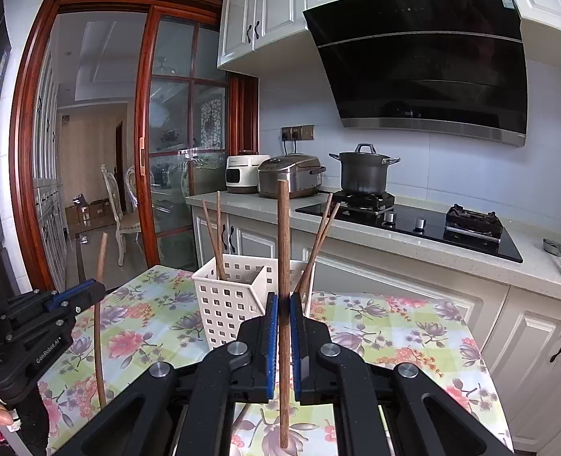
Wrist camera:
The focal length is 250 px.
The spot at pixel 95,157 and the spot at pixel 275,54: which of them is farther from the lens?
spot at pixel 95,157
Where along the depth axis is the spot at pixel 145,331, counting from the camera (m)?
0.387
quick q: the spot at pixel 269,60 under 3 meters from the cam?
yes
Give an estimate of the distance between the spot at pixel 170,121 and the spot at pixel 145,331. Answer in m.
1.367
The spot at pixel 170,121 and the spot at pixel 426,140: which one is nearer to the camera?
spot at pixel 426,140
